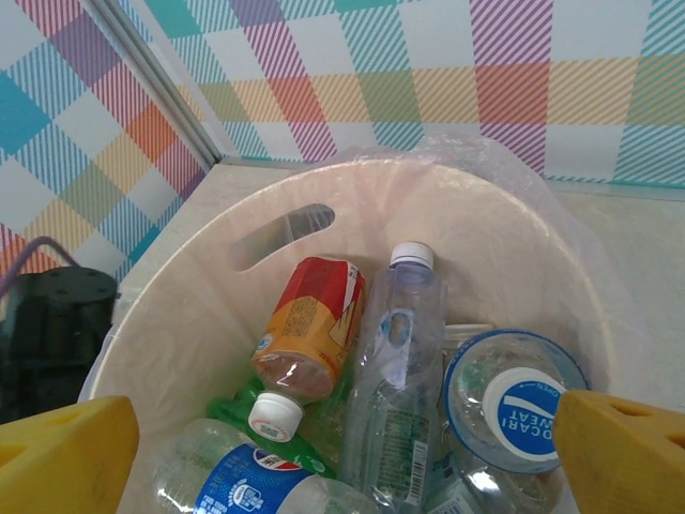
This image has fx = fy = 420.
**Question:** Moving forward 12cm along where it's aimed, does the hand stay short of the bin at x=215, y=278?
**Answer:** yes

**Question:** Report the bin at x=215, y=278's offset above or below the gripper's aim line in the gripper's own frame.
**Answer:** down: 7.5cm

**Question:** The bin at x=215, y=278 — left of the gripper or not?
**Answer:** yes

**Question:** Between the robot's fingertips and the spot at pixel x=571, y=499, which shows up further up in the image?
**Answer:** the robot's fingertips

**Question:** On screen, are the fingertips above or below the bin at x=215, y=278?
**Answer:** below

